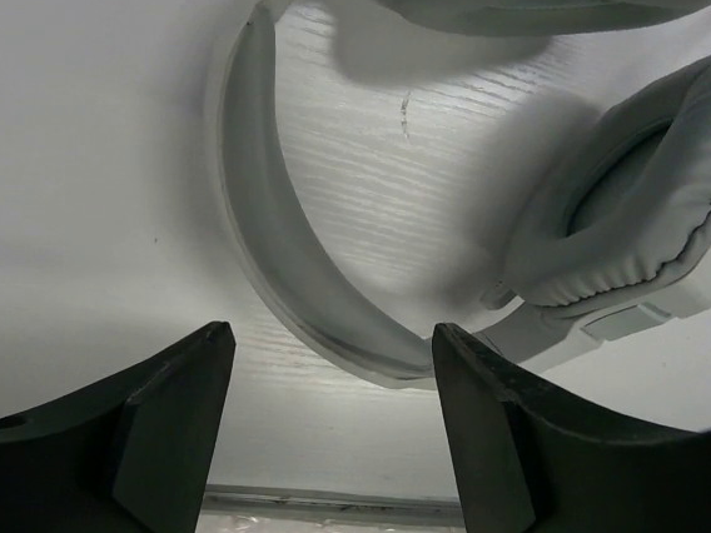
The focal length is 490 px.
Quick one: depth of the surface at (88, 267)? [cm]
19.6 cm
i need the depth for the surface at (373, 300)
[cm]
23.0 cm
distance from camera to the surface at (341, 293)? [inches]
7.6 in
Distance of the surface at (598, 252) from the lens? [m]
0.170 m
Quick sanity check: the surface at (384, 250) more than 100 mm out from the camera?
yes
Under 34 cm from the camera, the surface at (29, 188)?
yes
